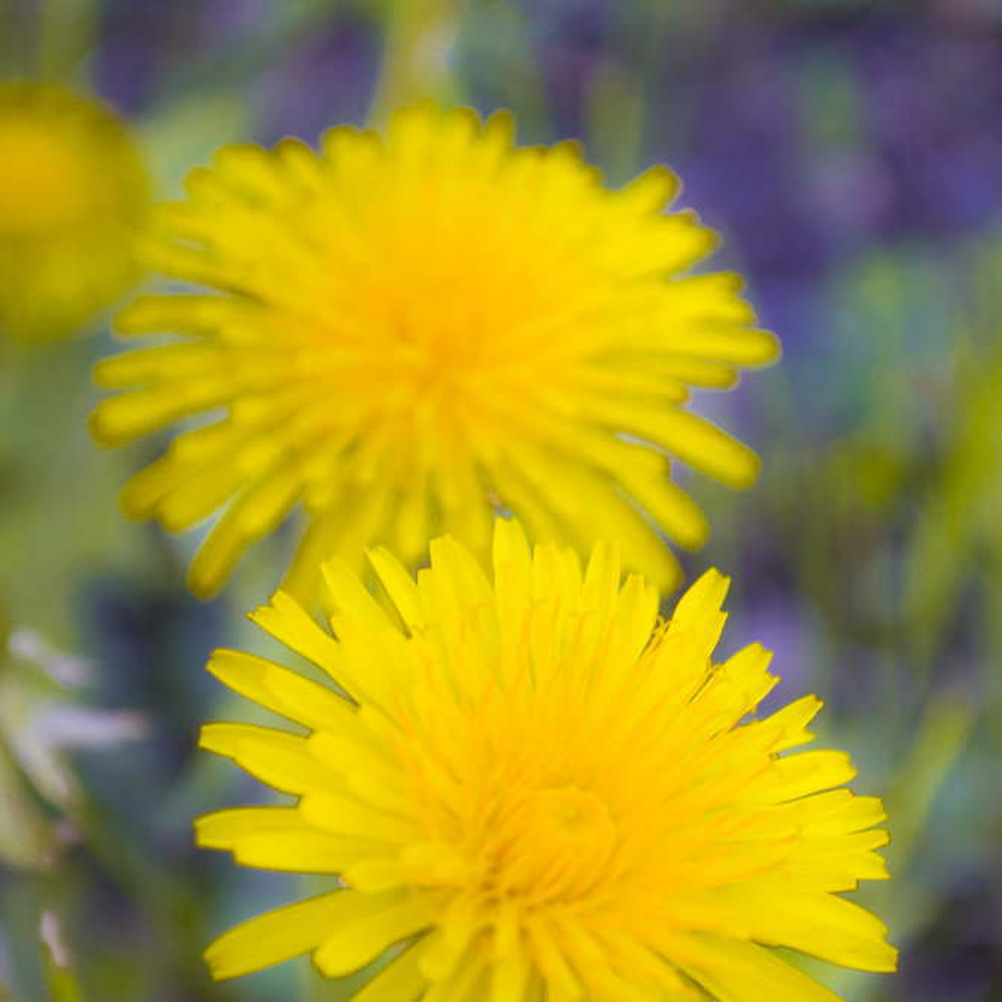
**If you measured the yellow flower disc florets near (x=428, y=351) with a tape, what would you get along its longest side?**
4.2 centimetres

**Estimate how far from the lens the yellow flower disc florets near (x=428, y=351) is.**
11.7 centimetres

